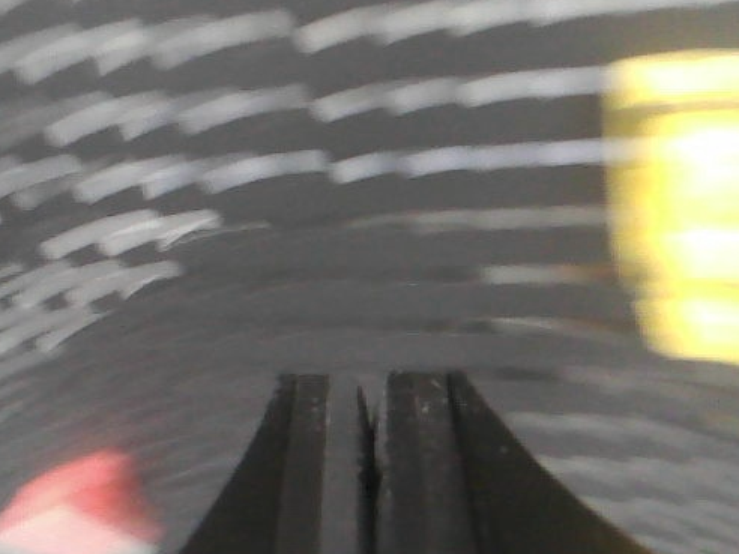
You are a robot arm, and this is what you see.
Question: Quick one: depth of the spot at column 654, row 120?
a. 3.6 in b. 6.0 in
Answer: b

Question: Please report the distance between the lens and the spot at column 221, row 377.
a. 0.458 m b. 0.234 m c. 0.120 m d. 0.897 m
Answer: b

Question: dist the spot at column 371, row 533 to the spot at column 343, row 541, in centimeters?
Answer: 0.3 cm.

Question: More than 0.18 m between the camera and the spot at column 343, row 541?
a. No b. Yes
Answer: a

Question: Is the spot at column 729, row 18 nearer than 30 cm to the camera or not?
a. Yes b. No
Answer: a

